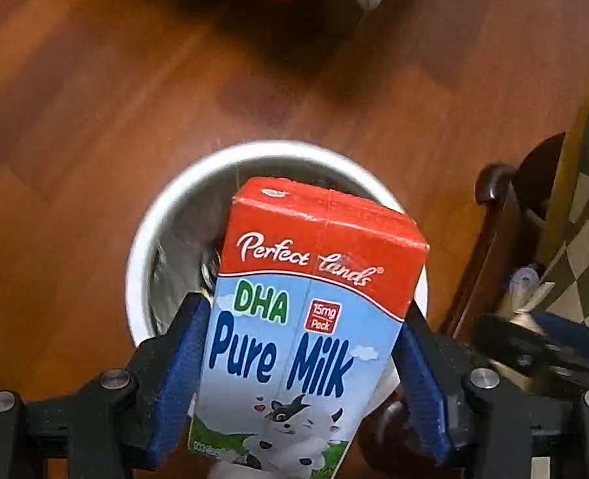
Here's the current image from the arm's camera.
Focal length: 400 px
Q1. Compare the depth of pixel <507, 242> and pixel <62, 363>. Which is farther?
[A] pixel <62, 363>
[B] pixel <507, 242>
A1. [B] pixel <507, 242>

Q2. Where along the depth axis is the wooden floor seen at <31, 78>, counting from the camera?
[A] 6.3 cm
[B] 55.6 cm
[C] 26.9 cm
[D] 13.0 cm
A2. [B] 55.6 cm

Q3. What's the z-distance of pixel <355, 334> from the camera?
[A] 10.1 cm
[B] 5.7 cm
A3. [A] 10.1 cm

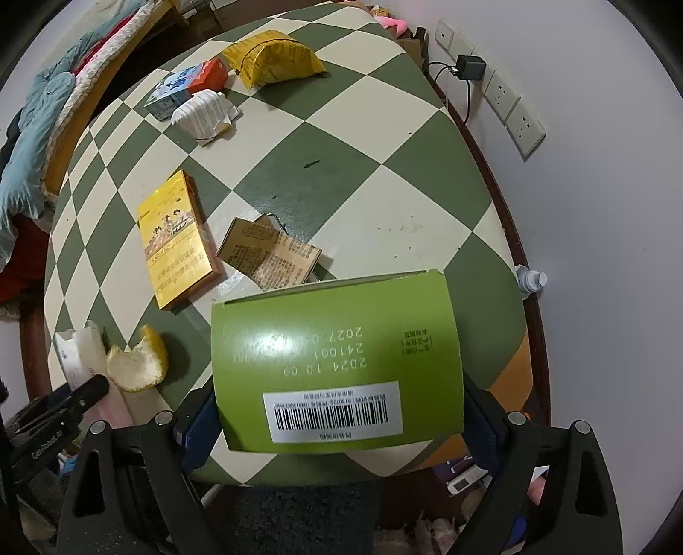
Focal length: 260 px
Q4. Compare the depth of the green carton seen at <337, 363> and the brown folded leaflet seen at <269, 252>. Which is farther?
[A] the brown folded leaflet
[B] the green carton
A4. [A] the brown folded leaflet

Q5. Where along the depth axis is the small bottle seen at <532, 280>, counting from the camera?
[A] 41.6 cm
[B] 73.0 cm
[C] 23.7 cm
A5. [A] 41.6 cm

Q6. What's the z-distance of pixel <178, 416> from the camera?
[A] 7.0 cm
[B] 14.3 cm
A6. [A] 7.0 cm

